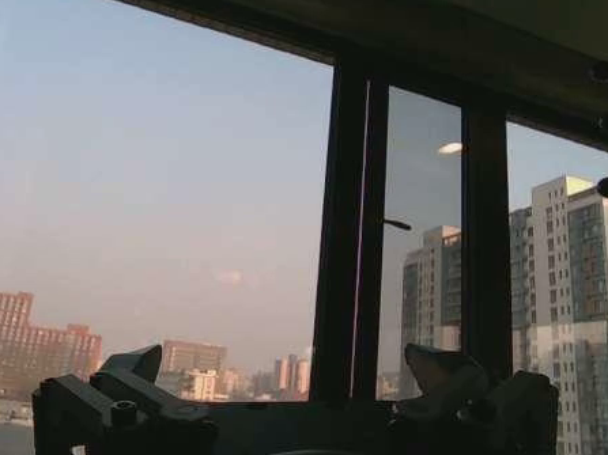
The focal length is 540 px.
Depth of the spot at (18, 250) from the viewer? ~93.3 centimetres
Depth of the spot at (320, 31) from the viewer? ~128.8 centimetres
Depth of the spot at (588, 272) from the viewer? ~145.7 centimetres
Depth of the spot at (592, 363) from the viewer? ~140.9 centimetres
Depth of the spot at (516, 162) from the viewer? ~144.0 centimetres
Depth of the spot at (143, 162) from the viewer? ~105.9 centimetres
